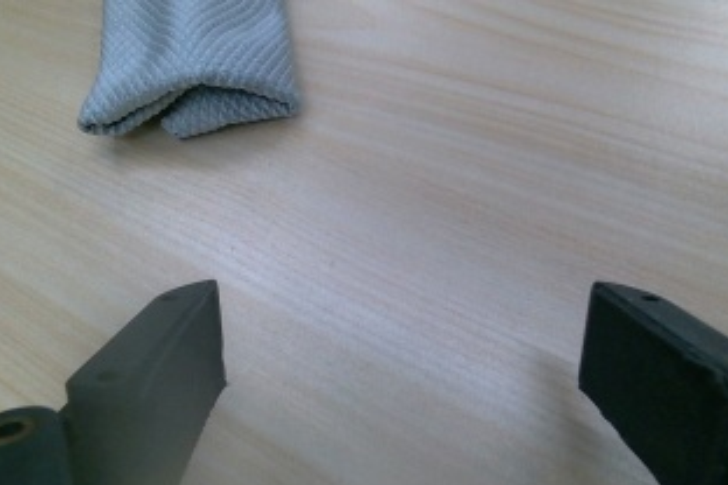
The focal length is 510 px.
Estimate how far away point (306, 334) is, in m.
0.130
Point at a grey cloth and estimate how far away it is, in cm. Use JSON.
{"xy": [197, 68], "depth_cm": 14.1}
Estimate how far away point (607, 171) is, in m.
0.141
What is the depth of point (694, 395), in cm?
6.7
